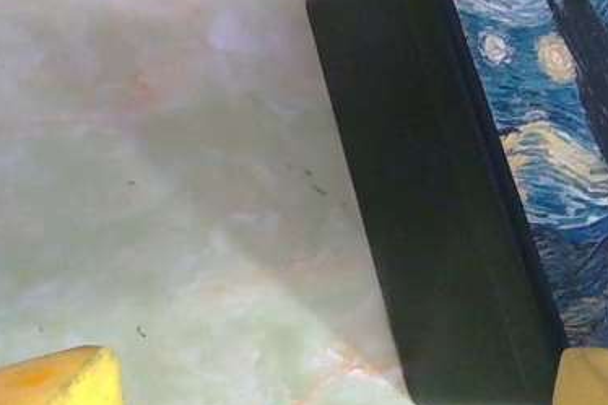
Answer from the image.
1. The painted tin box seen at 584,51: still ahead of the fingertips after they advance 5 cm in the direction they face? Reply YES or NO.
YES
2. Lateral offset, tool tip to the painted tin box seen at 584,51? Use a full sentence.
The sideways correction needed to align the end effector with the painted tin box seen at 584,51 is 7 cm right.
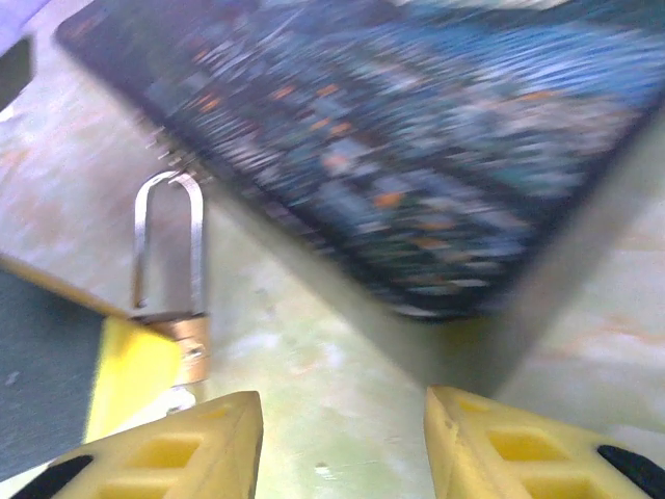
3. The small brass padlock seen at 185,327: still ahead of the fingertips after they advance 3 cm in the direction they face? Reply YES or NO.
YES
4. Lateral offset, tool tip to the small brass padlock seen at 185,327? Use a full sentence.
The sideways correction needed to align the end effector with the small brass padlock seen at 185,327 is 7 cm left.
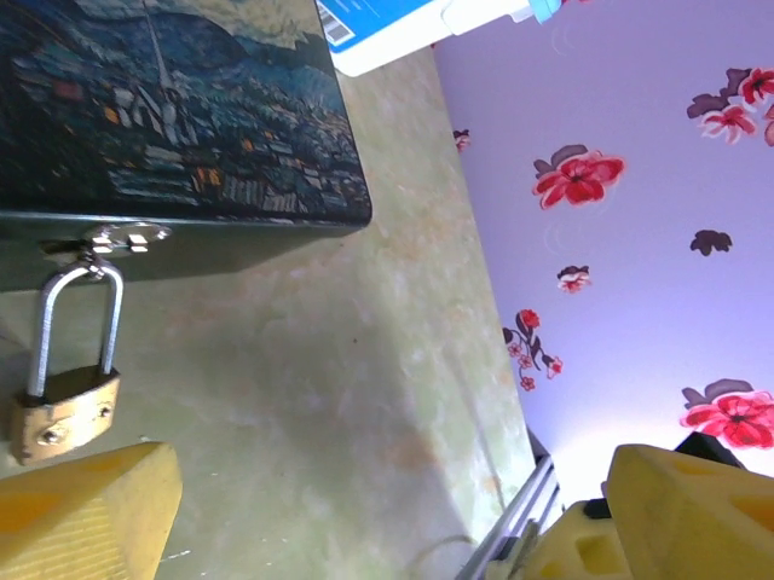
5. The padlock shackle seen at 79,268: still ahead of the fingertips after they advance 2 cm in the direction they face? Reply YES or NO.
YES
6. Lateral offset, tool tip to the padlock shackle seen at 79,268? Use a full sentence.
The sideways correction needed to align the end effector with the padlock shackle seen at 79,268 is 9 cm left.
